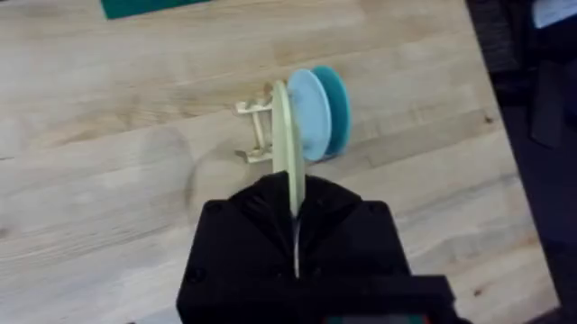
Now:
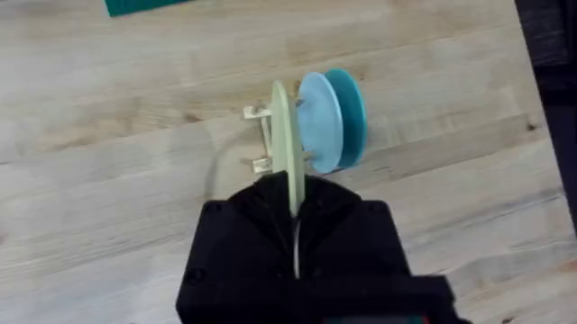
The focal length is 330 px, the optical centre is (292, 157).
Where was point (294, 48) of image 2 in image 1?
[280, 50]
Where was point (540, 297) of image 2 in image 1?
[503, 269]
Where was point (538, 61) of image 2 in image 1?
[492, 68]
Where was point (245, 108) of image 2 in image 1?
[238, 104]
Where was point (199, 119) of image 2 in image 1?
[195, 114]
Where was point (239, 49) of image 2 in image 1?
[230, 51]
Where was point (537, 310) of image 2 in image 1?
[502, 280]
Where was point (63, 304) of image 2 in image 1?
[67, 293]
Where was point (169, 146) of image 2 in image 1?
[168, 140]
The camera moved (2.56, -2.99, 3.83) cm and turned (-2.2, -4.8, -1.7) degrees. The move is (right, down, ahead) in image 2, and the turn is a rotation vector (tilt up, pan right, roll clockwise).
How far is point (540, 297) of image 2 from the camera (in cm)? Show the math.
Match in image 1: (503, 269)
Lens distortion: small
Corrected for the turn = (503, 269) rotated by (2.2, 4.8, 1.7) degrees = (538, 268)
Disparity in y = 268 - 297 = -29 px
Pixels from centre = 268 - 157 = 111 px
Depth = (focal length * move down - pixels from centre * move ahead) / disparity = (330 * (-2.99) - 111 * 3.83) / (-29) = (-986.7 - 425.13) / (-29) = -1411.83 / (-29) = 48.7 cm
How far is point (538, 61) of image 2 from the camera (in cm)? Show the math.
Match in image 1: (492, 68)
Lens distortion: small
Corrected for the turn = (492, 68) rotated by (2.2, 4.8, 1.7) degrees = (538, 55)
Disparity in y = 55 - 61 = -6 px, too small to triangulate
Depth ≈ 162.8 cm
